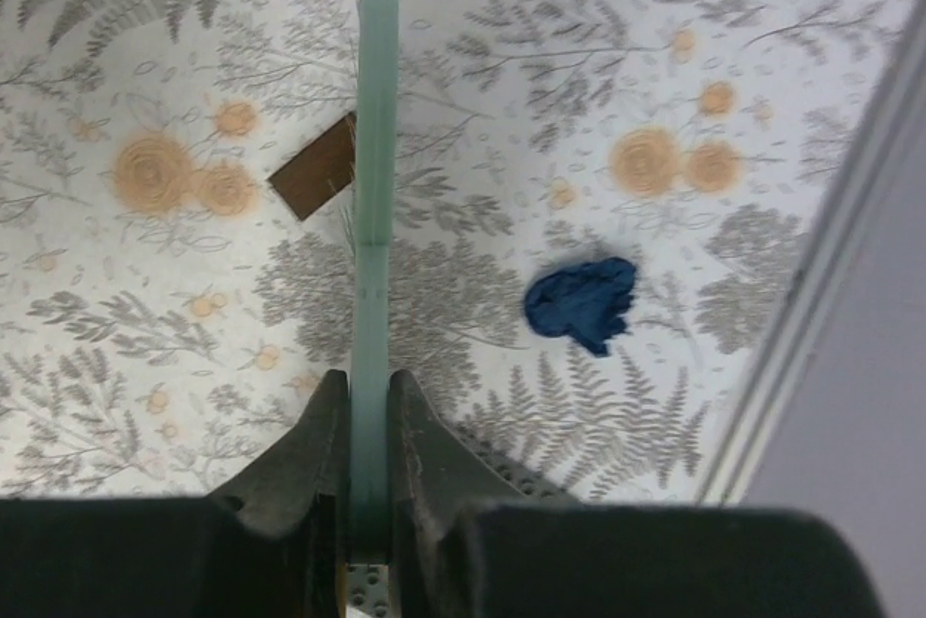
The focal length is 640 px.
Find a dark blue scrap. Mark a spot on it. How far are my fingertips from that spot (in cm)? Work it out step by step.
Where the fingertips would meet: pixel (370, 384), depth ≈ 14.9 cm
Dark blue scrap: pixel (578, 301), depth ≈ 35.8 cm
Forward = object depth − fingertip depth = 35.8 − 14.9 = 20.9 cm
Right of the fingertips ≈ 11.5 cm
Down from the fingertips ≈ -2.0 cm
Distance = √(forward² + right² + down²) = √(20.9² + 11.5² + (-2.0)²) = 23.9 cm
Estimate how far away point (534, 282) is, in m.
0.376
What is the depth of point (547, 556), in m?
0.033
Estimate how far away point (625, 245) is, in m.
0.376
